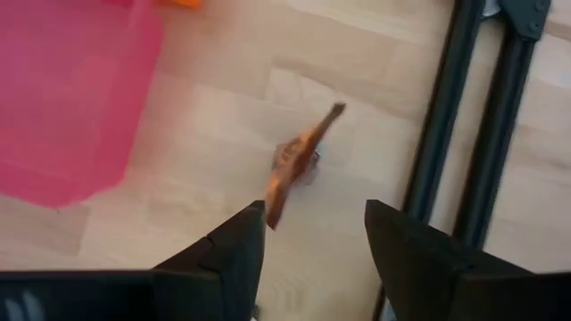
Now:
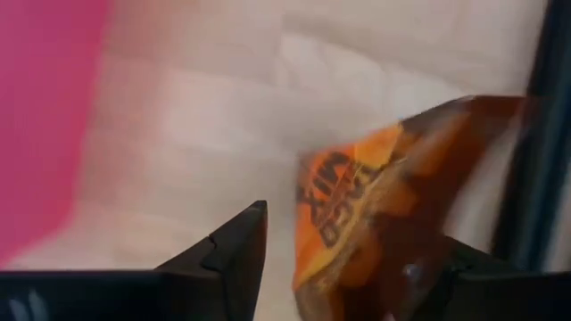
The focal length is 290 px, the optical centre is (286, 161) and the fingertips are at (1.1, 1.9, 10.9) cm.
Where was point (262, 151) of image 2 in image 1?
[254, 142]
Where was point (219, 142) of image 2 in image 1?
[227, 134]
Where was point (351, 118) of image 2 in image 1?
[313, 124]
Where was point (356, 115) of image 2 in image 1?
[316, 123]
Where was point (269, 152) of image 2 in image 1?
[259, 143]
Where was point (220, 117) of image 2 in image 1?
[229, 118]
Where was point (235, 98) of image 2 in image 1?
[239, 106]
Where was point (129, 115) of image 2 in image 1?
[169, 112]
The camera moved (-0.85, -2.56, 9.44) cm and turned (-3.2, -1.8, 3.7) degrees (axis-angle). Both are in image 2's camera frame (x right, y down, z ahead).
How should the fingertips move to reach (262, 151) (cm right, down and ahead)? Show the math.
Match in image 1: (254, 142)
Lens distortion: small
Without the rotation = (254, 142) rotated by (3.2, 1.8, -3.7) degrees = (261, 128)
Disparity in y = 128 − 151 = -23 px
Pixels from centre = 128 − 161 = -33 px
Depth = (focal length × move down − pixels from centre × move ahead) / disparity = (290 × (-2.56) − (-33) × 9.44) / (-23) = (-742.4 − (-311.52)) / (-23) = -430.88 / (-23) = 18.7 cm
Right of the camera = (x − centre x) × depth / focal length = (262 − 286) × 18.7 / 290 = -1.5 cm
Down from the camera = (y − centre y) × depth / focal length = (151 − 161) × 18.7 / 290 = -0.6 cm
From the fingertips = (right, down, depth) − fingertips = (-1.5, -0.6, 18.7) − (1.1, 1.9, 10.9) = (-2.6, -2.5, 7.8) cm
If I closed now, would that point be between the fingertips? no
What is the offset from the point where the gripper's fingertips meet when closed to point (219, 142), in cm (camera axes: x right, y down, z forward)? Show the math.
Match in image 1: (227, 134)
Lens distortion: small
Without the rotation = (227, 134) rotated by (3.2, 1.8, -3.7) degrees = (234, 121)
Disparity in y = 121 − 142 = -21 px
Pixels from centre = 121 − 161 = -40 px
Depth = (focal length × move down − pixels from centre × move ahead) / disparity = (290 × (-2.56) − (-40) × 9.44) / (-21) = (-742.4 − (-377.6)) / (-21) = -364.8 / (-21) = 17.4 cm
Right of the camera = (x − centre x) × depth / focal length = (219 − 286) × 17.4 / 290 = -4.0 cm
Down from the camera = (y − centre y) × depth / focal length = (142 − 161) × 17.4 / 290 = -1.1 cm
From the fingertips = (right, down, depth) − fingertips = (-4.0, -1.1, 17.4) − (1.1, 1.9, 10.9) = (-5.1, -3.0, 6.5) cm
If I closed now, would that point be between the fingertips? no
